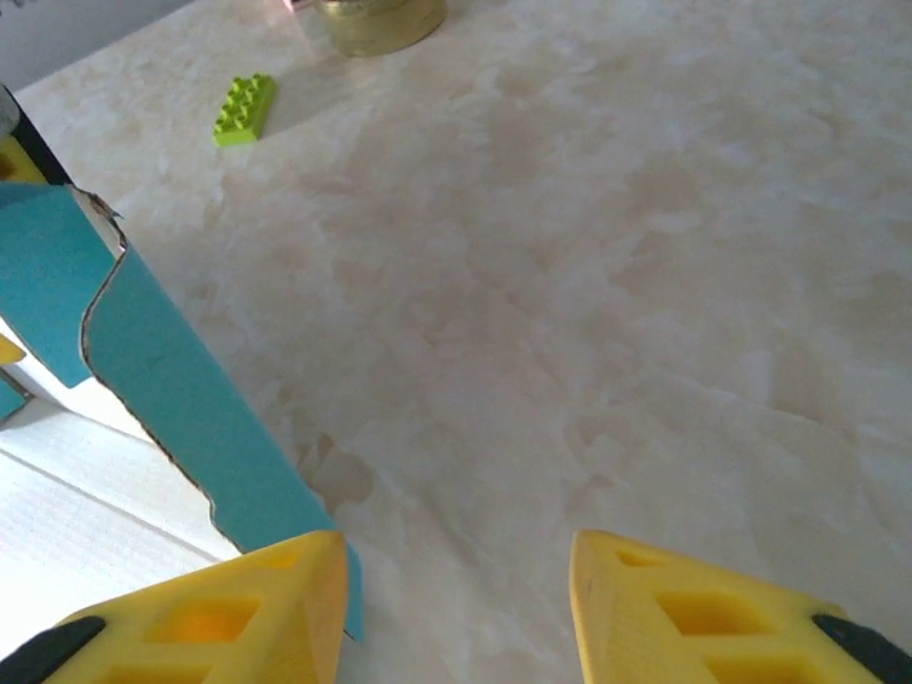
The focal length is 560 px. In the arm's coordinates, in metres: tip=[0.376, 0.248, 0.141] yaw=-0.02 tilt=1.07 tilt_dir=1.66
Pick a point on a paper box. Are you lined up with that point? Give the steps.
Paper box: pixel (124, 374)
Going straight down, the gripper lands at: (528, 650)
Gap right in the image ≈ -0.074 m
Gap up in the image ≈ 0.042 m
Image right, in the arm's axes = (cos(yaw), sin(yaw)) = (cos(-0.02), sin(-0.02)) = (1.000, -0.020)
Image up, in the arm's axes = (-sin(yaw), cos(yaw)) = (0.020, 1.000)
Move = gap right · image right + gap up · image up = -0.074 · (1.000, -0.020) + 0.042 · (0.020, 1.000) = (-0.073, 0.043) m
Target = tip + move = (0.376, 0.248) + (-0.073, 0.043) = (0.303, 0.291) m
Distance to move = √((-0.073)² + 0.043²) = 0.085 m
Lined up (within 0.02 m)? 0.085 ≥ 0.02, so no
